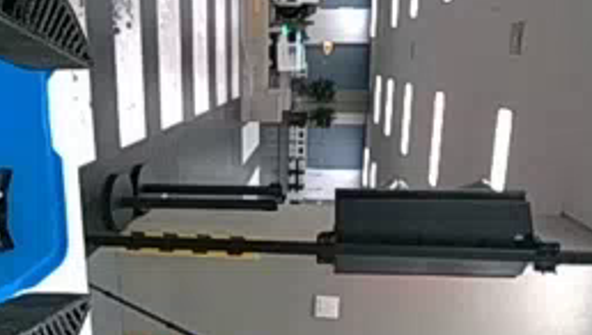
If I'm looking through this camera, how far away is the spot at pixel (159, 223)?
approx. 2.87 meters
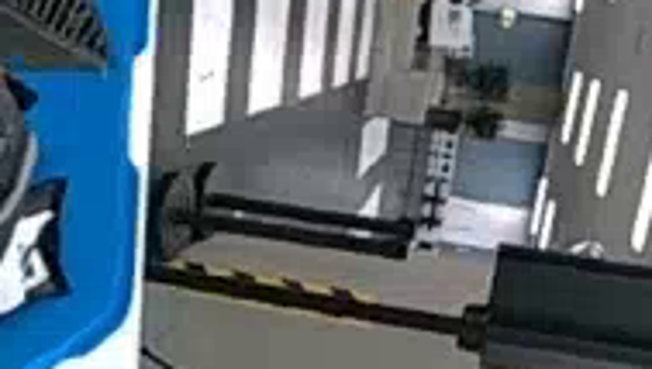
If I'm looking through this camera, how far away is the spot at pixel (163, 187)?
approx. 2.73 meters
